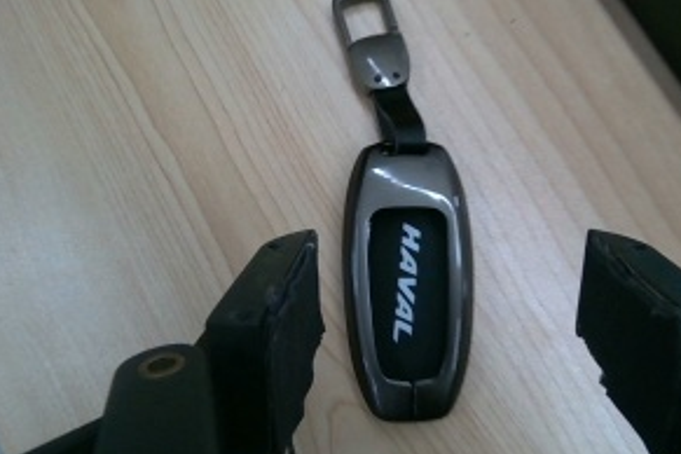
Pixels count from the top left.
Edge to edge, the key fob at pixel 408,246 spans 4.0 cm.
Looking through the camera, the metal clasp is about 18.1 cm away.
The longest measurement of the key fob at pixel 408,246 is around 8.3 cm.
